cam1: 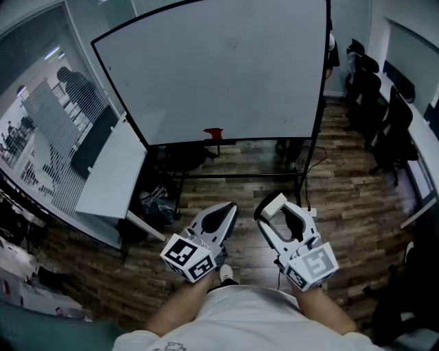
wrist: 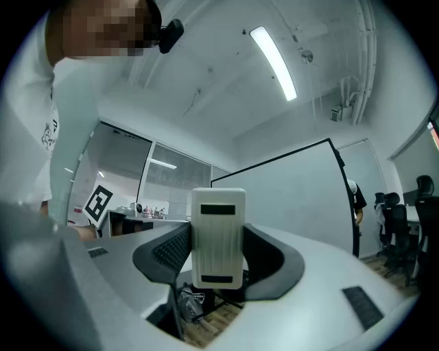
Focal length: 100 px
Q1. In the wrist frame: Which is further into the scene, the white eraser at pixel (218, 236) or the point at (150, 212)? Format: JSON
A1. {"value": "point at (150, 212)"}

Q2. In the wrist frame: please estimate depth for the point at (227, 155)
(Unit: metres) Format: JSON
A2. {"value_m": 2.98}

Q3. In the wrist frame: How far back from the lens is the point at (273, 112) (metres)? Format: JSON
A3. {"value_m": 2.42}

